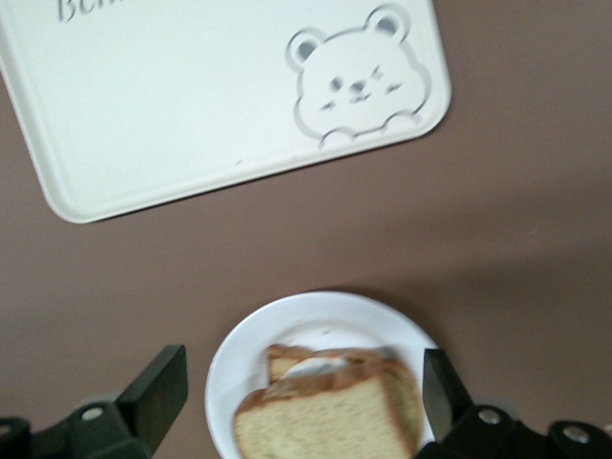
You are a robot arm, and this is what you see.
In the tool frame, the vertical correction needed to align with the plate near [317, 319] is 58 millimeters down.
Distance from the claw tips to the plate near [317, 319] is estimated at 197 millimeters.
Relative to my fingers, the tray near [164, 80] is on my left.
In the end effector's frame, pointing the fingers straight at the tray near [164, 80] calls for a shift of 140 millimeters left and 154 millimeters up.
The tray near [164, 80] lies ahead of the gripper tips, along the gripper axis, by 214 millimeters.
